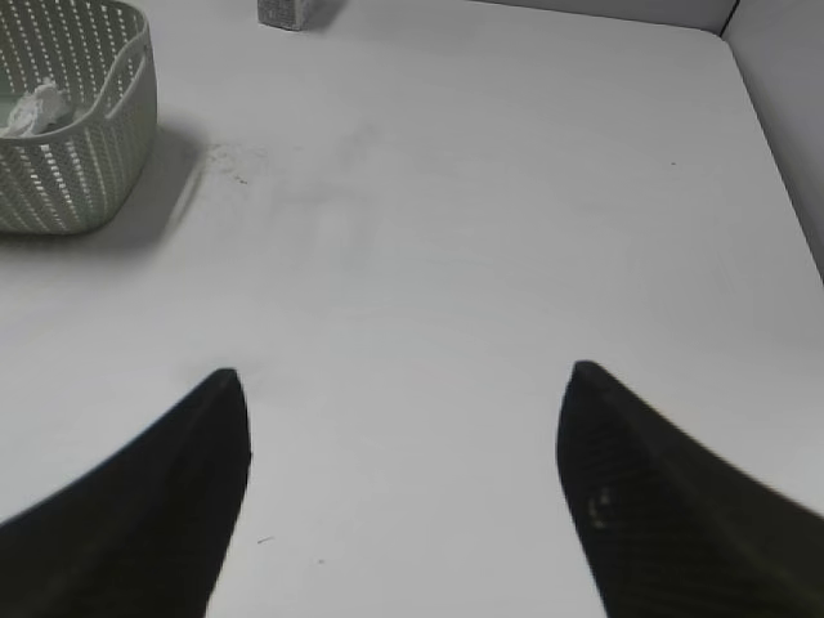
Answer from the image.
<question>Would a 40 centimeters advance of the TCP along its approach vector fall short of the basket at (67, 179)? Answer yes or no.</question>
<answer>No</answer>
<question>Figure out whether the basket lies left or right of the hand.</question>
<answer>Left</answer>
